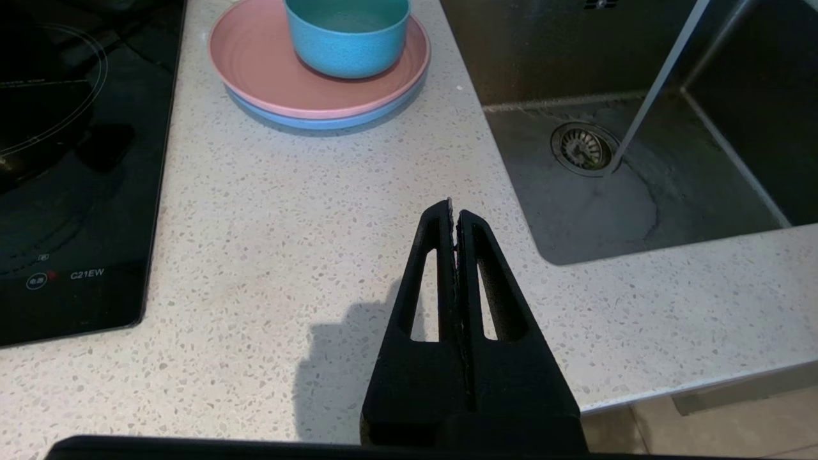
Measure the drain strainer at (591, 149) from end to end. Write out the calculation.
True size ~ 9.9 cm
Edges: (551, 144), (614, 153)
Size in pixels = sqrt((614 - 551)**2 + (153 - 144)**2) = 64 px
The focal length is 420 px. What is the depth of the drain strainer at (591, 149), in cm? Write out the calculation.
Distance from the camera = focal length * true size / size in pixels = 420 * 9.9 / 64 = 65.0 cm
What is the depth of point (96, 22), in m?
0.394
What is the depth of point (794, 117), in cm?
56.9
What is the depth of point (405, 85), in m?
0.335
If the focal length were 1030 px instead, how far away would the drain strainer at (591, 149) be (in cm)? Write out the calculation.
Distance from the camera = focal length * true size / size in pixels = 1030 * 9.9 / 64 = 159.3 cm
